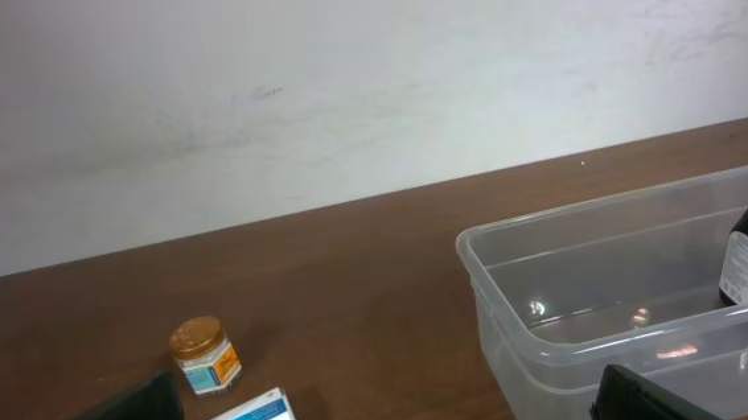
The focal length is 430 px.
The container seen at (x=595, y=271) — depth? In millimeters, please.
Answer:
The camera is 335 mm from the container seen at (x=595, y=271).
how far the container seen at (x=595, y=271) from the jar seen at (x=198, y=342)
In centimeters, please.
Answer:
Estimated: 30.6 cm.
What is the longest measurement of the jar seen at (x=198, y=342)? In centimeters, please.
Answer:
Maybe 5.9 cm.
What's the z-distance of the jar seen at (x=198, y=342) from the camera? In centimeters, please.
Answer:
The jar seen at (x=198, y=342) sits about 31.5 cm away.
